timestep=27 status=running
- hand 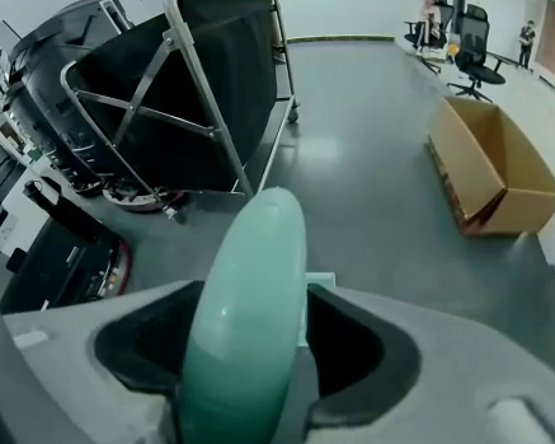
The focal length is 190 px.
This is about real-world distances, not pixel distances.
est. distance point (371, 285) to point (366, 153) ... 0.681 meters
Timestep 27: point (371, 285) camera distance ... 0.653 meters
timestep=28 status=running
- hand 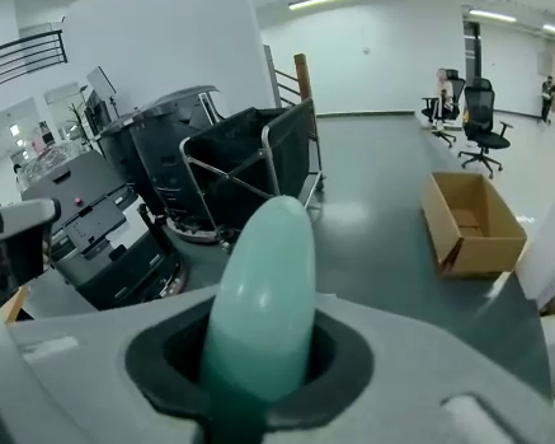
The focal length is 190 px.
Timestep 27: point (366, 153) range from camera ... 0.960 meters
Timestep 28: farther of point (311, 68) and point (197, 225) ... Point (311, 68)
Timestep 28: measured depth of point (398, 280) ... 0.957 meters
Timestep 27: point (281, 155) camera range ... 1.031 meters
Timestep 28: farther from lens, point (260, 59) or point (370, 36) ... Point (370, 36)
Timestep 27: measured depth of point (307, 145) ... 1.047 meters
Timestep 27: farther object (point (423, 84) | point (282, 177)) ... Point (423, 84)
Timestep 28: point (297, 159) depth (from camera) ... 1.078 meters
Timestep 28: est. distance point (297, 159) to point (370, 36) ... 3.498 meters
